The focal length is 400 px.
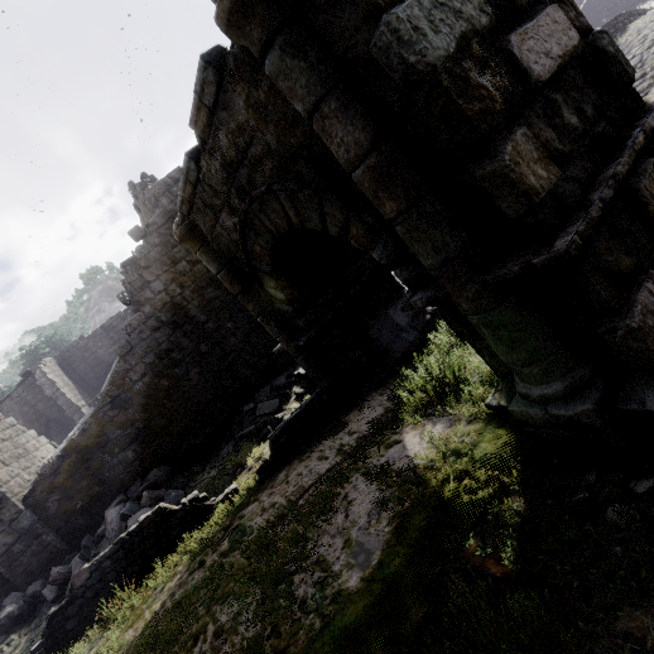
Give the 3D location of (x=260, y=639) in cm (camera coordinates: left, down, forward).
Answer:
(68, 319, 428)

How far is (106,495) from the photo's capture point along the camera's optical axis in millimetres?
11934

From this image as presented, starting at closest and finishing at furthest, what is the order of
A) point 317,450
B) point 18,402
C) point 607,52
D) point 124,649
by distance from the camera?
point 607,52 < point 124,649 < point 317,450 < point 18,402

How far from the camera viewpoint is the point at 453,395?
6373mm

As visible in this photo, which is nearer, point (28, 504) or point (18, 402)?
point (28, 504)

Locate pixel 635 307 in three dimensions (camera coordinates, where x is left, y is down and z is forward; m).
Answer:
(-2.73, -0.18, 3.58)

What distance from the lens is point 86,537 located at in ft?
35.7

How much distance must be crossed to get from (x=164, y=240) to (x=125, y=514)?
26.1 feet

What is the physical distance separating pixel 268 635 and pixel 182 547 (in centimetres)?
352

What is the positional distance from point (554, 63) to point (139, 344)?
1229 centimetres

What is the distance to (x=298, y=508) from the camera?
5828 mm

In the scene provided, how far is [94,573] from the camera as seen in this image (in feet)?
23.8

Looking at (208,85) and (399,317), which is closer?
(208,85)

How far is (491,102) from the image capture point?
316 centimetres

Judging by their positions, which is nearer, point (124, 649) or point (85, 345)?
point (124, 649)

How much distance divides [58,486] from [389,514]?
10836mm

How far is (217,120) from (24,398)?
3061 cm

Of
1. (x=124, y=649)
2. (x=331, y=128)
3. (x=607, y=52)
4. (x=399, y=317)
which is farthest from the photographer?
(x=399, y=317)

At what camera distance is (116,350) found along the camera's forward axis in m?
12.3

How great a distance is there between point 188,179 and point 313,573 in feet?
20.6

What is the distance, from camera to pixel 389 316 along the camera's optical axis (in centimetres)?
924

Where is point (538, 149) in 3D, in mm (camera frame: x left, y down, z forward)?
(-1777, -1494, 3333)

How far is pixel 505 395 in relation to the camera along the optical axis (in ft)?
16.9
